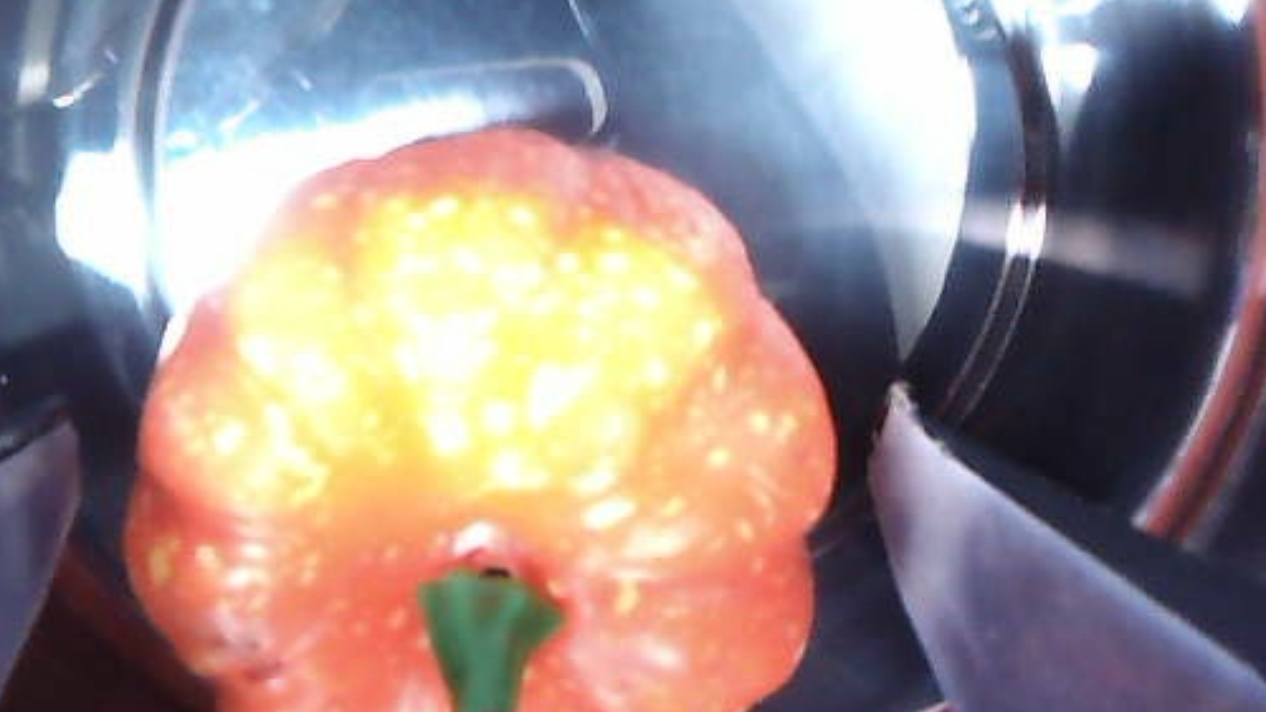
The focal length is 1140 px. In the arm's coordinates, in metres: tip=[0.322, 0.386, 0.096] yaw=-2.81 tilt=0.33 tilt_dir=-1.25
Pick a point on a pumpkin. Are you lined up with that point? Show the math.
Pumpkin: pixel (484, 477)
Spot straight below the gripper: (477, 429)
Error right in the image ~ 0.000 m
Error up in the image ~ 0.003 m
Image right, in the arm's axes = (cos(yaw), sin(yaw)) = (cos(-2.81), sin(-2.81)) = (-0.946, -0.326)
Image up, in the arm's axes = (-sin(yaw), cos(yaw)) = (0.326, -0.946)
Move = error right * image right + error up * image up = 0.000 * (-0.946, -0.326) + 0.003 * (0.326, -0.946) = (0.001, -0.003) m
New position = tip + move = (0.322, 0.386) + (0.001, -0.003) = (0.323, 0.383) m
Distance to move = sqrt(0.001**2 + (-0.003)**2) = 0.003 m
Lined up (within 0.02 m)? 0.003 < 0.02, so yes
